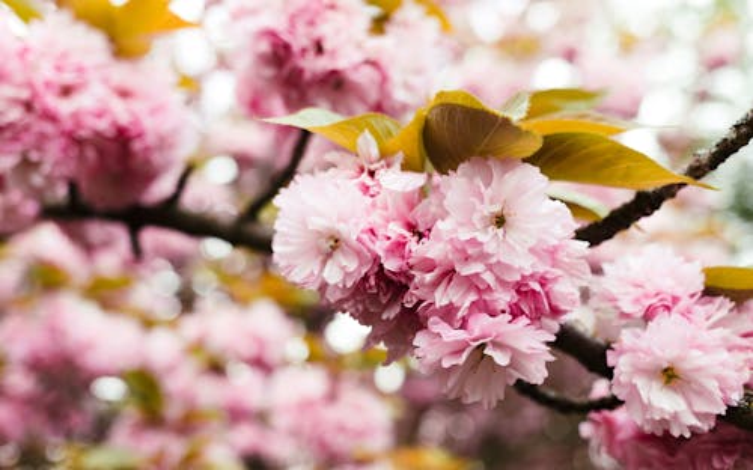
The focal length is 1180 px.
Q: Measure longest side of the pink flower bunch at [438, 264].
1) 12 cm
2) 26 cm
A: 1
